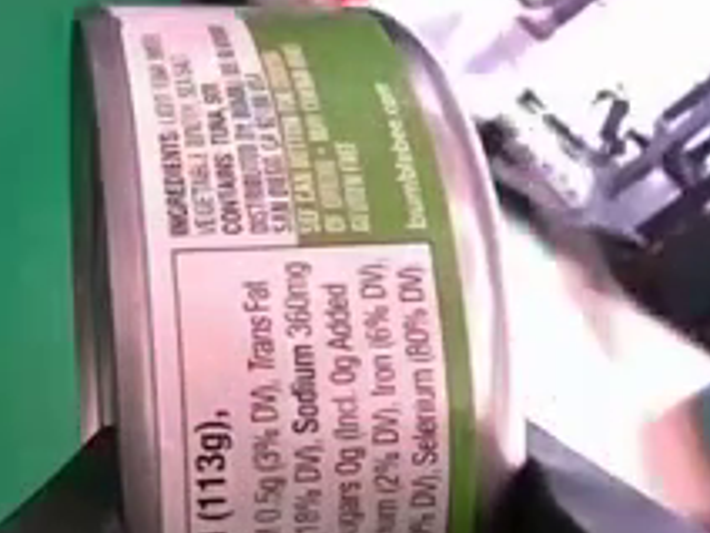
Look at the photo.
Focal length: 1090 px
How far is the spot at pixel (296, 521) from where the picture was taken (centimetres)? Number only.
8.8
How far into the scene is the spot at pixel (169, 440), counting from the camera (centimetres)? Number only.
8.5
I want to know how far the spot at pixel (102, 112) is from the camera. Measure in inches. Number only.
3.7
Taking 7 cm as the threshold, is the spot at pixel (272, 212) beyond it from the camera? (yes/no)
Yes
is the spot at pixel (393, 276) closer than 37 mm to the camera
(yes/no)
No
